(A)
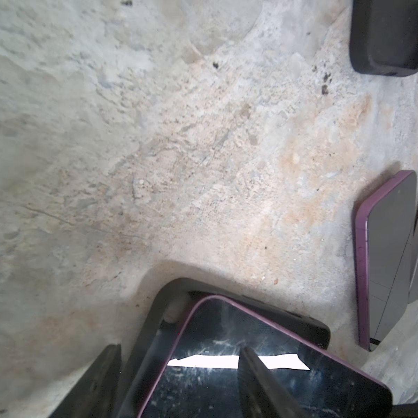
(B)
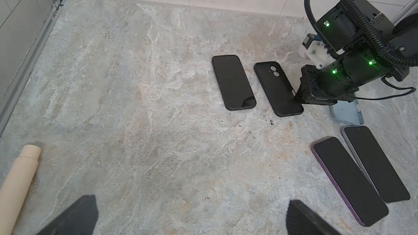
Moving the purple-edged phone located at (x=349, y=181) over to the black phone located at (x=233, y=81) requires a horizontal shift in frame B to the left.
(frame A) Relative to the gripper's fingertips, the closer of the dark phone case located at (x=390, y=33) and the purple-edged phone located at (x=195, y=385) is the purple-edged phone.
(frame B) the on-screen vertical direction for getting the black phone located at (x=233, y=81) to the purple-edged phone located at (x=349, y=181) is down
